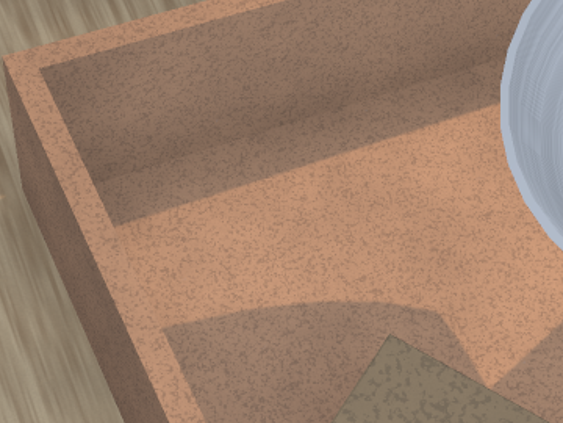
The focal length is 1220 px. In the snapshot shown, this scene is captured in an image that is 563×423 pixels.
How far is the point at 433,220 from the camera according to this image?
48.3cm

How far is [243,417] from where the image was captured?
1.396 feet

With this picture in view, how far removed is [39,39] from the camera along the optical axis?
52.5 cm

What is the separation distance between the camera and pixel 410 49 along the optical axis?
0.503 meters

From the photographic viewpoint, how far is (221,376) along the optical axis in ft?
1.425

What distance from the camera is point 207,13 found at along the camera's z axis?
17.24 inches
